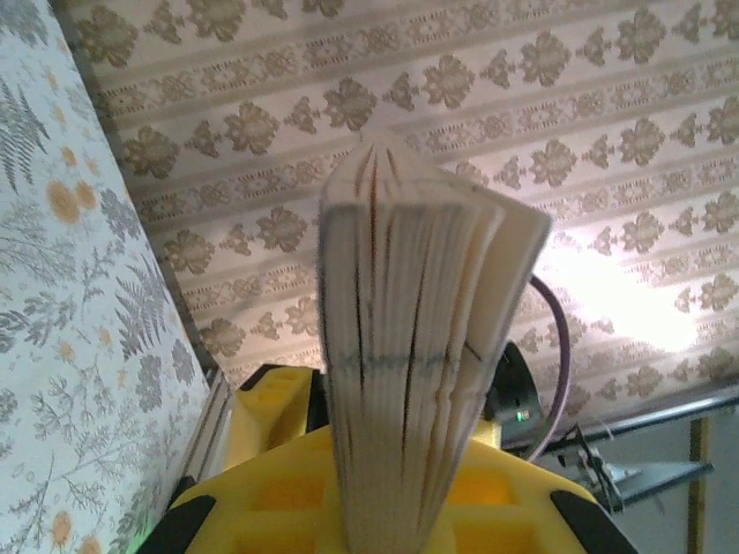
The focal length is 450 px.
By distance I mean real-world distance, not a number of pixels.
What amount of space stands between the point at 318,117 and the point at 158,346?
0.35 metres

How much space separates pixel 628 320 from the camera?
2.480 feet

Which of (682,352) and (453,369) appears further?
(682,352)

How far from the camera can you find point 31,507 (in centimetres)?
30.1

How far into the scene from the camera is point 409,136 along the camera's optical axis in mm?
618

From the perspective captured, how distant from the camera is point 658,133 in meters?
0.66

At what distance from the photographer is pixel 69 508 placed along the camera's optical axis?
1.096 ft

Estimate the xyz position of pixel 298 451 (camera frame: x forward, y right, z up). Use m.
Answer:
(0.076, -0.013, -0.030)

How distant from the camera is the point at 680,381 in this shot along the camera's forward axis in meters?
0.81

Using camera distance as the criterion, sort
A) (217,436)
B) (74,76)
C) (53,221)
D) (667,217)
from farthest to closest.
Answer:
(667,217), (217,436), (74,76), (53,221)

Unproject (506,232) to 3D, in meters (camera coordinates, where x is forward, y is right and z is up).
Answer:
(0.053, 0.016, 0.005)

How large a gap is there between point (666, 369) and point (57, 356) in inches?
35.47

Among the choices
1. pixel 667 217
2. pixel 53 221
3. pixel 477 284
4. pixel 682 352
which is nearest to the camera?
pixel 477 284

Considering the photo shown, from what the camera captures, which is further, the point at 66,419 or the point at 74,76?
the point at 74,76

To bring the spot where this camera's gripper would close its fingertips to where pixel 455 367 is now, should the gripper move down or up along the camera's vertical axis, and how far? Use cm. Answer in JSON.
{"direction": "up", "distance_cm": 2.3}

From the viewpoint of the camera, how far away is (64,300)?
0.38m

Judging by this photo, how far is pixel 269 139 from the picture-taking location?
1.962 ft

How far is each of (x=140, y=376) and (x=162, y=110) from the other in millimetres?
337

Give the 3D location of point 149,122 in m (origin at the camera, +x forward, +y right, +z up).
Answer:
(0.577, -0.290, 0.200)

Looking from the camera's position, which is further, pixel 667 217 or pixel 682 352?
pixel 682 352

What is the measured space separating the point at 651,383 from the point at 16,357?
0.91 m

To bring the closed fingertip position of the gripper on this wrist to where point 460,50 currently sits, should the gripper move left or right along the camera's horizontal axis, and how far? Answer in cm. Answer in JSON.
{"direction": "right", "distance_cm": 11.2}

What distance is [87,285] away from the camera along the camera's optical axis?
420 millimetres

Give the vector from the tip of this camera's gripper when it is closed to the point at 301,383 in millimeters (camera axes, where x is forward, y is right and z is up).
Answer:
(110, -34, -14)

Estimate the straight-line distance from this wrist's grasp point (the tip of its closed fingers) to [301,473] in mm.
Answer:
27

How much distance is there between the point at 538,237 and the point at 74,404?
42.3cm

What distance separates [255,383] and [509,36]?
0.58 m
